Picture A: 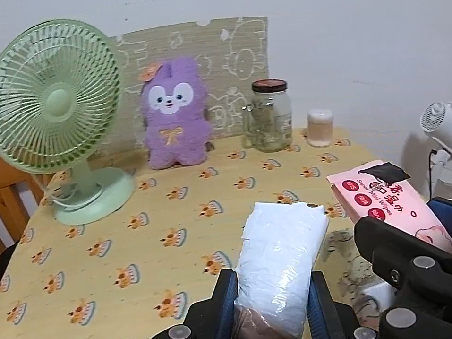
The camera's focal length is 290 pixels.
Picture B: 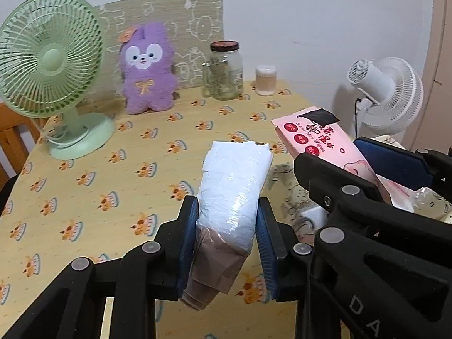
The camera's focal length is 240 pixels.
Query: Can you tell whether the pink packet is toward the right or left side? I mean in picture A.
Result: right
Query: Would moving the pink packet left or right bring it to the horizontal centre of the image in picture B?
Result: left
